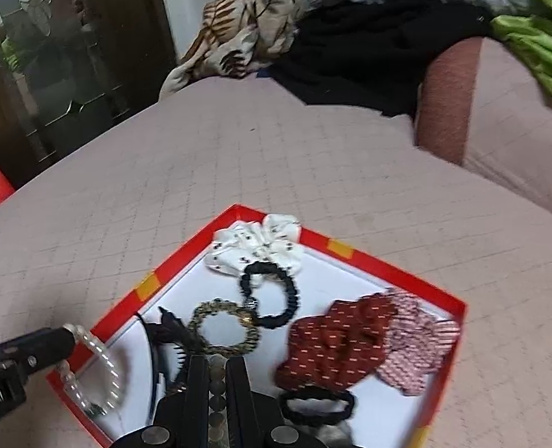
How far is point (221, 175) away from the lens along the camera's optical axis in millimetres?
485

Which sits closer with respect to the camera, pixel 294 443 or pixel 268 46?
pixel 294 443

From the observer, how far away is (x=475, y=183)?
1.569 ft

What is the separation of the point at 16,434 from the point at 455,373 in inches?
15.45

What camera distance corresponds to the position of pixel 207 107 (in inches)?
26.47

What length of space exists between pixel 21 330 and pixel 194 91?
2.078 ft

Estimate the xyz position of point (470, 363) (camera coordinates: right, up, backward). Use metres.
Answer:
(0.181, -0.114, -0.261)

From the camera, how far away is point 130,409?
0.738ft

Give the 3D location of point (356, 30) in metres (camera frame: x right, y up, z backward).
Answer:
(0.175, 0.385, -0.608)

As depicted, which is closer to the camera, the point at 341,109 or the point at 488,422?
the point at 488,422

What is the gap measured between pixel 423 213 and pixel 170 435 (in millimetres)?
412

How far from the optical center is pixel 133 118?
704 millimetres

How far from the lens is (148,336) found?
0.800 ft

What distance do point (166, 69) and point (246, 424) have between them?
1.225m

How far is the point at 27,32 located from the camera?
0.665 meters

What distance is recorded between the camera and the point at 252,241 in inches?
13.08

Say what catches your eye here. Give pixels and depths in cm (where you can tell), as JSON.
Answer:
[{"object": "gold-and-black beaded ring", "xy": [224, 327]}, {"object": "black hair tie", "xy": [270, 292]}, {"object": "dark red dashed scrunchie", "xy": [336, 346], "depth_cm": 23.9}]
